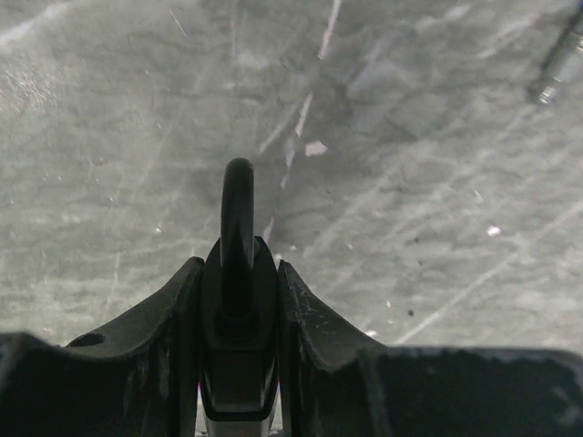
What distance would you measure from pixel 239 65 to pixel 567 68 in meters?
0.117

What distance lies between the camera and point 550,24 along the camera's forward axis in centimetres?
14.5

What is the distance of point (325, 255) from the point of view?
0.653 ft

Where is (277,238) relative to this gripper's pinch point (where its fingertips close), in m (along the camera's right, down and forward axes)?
(0.011, -0.009, 0.038)

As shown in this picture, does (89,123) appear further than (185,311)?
Yes

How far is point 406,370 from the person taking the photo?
0.111 feet

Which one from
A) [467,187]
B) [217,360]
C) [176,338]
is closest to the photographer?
[176,338]

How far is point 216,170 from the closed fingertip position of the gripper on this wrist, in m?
0.040

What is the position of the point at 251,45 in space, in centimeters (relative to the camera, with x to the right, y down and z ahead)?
(-1.3, -5.7, 12.9)

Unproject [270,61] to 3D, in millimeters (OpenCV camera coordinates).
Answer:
(-7, -53, 134)

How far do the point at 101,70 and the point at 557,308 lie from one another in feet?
0.978

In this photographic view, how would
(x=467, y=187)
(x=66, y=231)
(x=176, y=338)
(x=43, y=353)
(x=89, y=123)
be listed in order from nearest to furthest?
1. (x=43, y=353)
2. (x=176, y=338)
3. (x=89, y=123)
4. (x=66, y=231)
5. (x=467, y=187)

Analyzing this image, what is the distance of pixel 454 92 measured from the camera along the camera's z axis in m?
0.155

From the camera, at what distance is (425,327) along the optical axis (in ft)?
0.846

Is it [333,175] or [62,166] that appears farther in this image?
[333,175]

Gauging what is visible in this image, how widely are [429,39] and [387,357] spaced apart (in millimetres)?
135

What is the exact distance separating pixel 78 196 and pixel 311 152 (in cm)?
9.5

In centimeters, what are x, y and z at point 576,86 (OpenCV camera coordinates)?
(11.2, -5.2, 16.3)

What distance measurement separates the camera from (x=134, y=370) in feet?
0.176

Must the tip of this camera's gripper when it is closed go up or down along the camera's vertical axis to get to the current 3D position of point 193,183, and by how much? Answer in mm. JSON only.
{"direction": "up", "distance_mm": 33}

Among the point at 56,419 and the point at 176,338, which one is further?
the point at 176,338

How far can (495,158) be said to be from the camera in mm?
179

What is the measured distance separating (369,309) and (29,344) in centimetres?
21.6

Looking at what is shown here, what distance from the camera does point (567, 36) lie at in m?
0.145

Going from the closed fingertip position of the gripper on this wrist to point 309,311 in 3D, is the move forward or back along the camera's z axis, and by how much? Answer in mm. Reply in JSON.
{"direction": "back", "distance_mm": 54}

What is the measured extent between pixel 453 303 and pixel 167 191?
0.602 feet

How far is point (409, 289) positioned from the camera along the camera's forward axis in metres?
0.229
